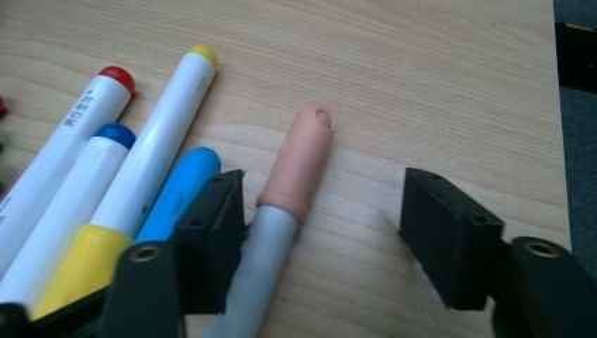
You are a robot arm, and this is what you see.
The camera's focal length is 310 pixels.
From the camera's point of view, is the surface at (233, 97) or the markers @ (151, 161) farther away?
The surface at (233, 97).
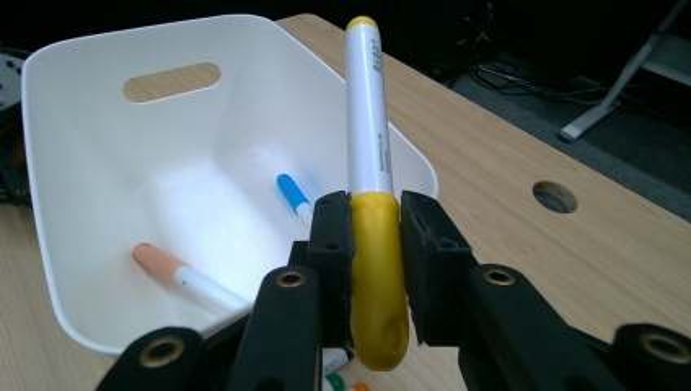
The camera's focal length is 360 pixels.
From the camera's point of view, is the yellow marker @ (369, 163) or the orange-capped marker @ (175, 272) farther away?
The orange-capped marker.
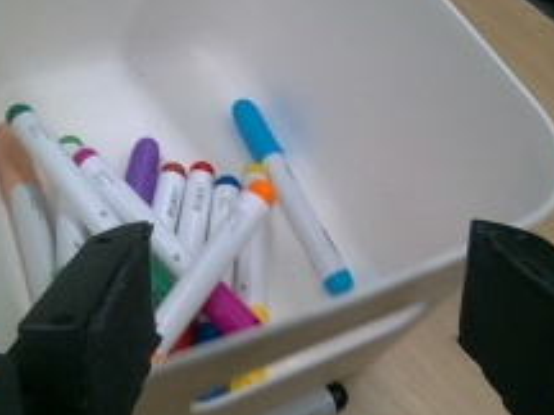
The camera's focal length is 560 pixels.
From the camera's point of view, is the surface at (386, 334) or the blue-capped marker @ (291, 193) farther away?
The blue-capped marker @ (291, 193).
